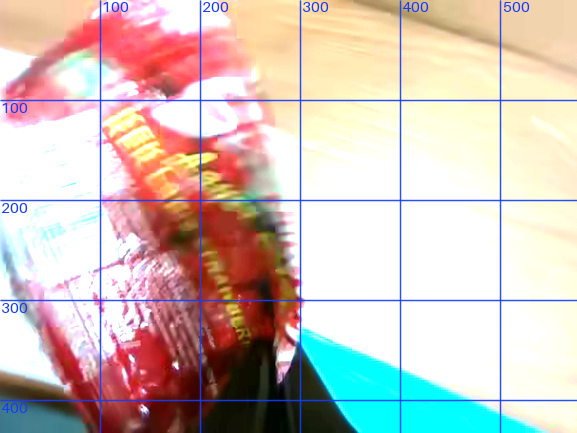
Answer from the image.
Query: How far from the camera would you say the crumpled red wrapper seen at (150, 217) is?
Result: Depth: 10.7 centimetres.
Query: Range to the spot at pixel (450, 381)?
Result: It's 33.2 centimetres away.
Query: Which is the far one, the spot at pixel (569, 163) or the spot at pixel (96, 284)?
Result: The spot at pixel (569, 163).
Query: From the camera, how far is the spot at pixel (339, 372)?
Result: 32.5 centimetres, roughly.
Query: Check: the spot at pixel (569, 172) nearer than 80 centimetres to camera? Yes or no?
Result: Yes.
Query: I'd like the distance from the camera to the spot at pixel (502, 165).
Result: The spot at pixel (502, 165) sits about 37.2 centimetres away.
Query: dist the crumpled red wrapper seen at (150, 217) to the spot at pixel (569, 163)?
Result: Best guess: 40.9 centimetres.
